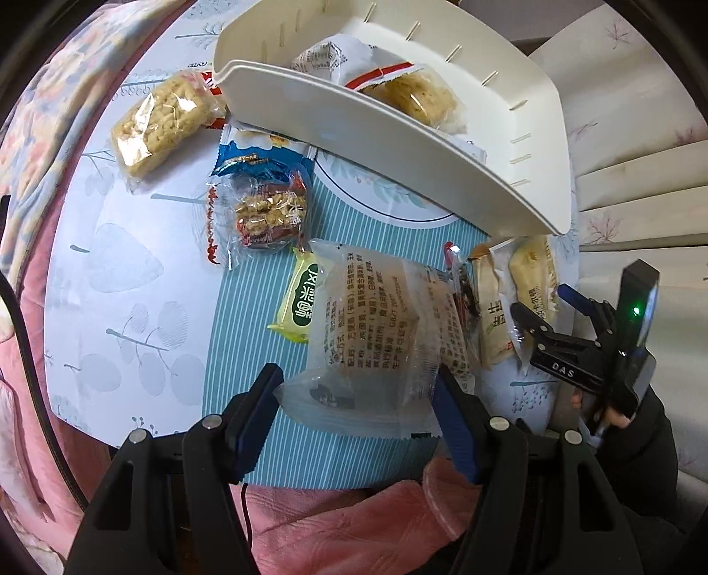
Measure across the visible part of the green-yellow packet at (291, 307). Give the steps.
Real size ≈ 7.1 cm
Edge pixels: (287, 339), (300, 250)
Size in pixels = √((300 − 287)² + (339 − 250)²) = 90 px
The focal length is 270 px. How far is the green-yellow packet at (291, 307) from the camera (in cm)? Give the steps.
Distance = focal length × real size ÷ size in pixels = 270 × 7.1 ÷ 90 = 21.3 cm
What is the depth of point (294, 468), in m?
0.22
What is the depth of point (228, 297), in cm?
20.2
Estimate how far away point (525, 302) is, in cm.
24.9
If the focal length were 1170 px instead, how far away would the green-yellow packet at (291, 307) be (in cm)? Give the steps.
Distance = focal length × real size ÷ size in pixels = 1170 × 7.1 ÷ 90 = 92.3 cm
